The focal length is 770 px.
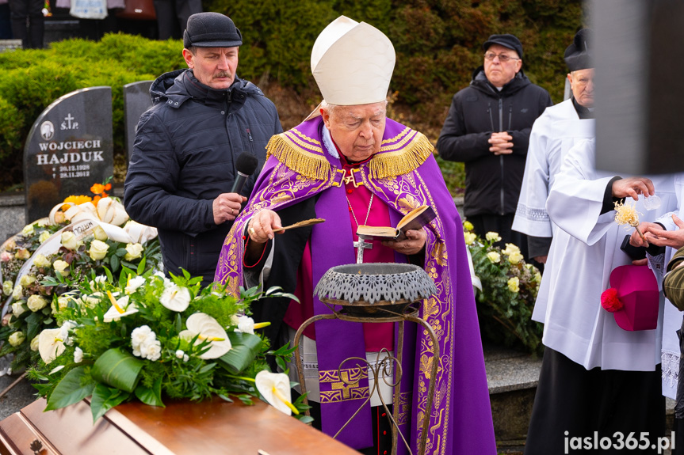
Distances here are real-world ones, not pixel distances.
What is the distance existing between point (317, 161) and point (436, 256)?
615 millimetres

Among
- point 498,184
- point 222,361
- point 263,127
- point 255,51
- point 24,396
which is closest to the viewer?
point 222,361

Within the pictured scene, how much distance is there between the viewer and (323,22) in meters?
12.0

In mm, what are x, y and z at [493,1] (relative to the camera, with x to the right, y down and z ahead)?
(2572, -3851, 13031)

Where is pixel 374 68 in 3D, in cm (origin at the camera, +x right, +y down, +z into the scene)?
(13, -62, 300)

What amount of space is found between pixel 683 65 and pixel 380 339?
8.19 ft

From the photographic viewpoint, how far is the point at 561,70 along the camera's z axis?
43.9 feet

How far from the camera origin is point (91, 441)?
214 centimetres

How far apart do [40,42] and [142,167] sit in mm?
7907

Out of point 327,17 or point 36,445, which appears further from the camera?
point 327,17

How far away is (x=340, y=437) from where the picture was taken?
3109 millimetres

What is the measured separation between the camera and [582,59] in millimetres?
4617

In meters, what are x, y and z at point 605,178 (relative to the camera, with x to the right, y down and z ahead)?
(1.28, -0.24, 3.73)

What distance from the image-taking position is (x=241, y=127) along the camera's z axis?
13.6ft

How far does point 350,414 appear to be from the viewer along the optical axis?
3105 millimetres

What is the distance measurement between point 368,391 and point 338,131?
1057 millimetres

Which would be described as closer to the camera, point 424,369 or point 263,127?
point 424,369

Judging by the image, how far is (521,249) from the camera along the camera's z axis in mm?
6836

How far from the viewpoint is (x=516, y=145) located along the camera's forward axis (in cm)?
657

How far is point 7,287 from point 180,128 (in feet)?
7.46

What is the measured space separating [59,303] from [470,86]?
16.1ft

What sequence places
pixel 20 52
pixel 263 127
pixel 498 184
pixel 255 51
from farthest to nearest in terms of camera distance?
pixel 255 51 → pixel 20 52 → pixel 498 184 → pixel 263 127

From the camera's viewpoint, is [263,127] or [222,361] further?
[263,127]
